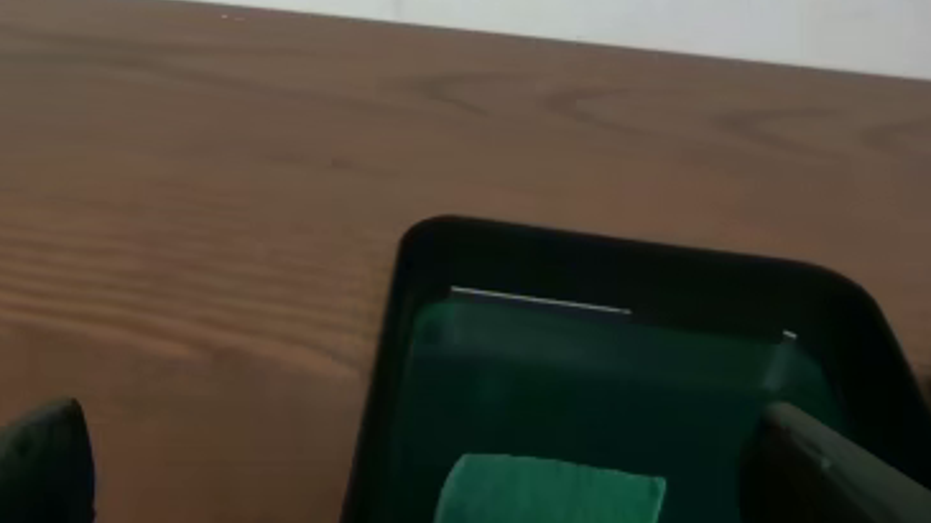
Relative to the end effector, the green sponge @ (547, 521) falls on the right.
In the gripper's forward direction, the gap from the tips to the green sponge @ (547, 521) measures 4 inches.
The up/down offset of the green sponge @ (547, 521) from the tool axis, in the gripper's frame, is 5 inches down.
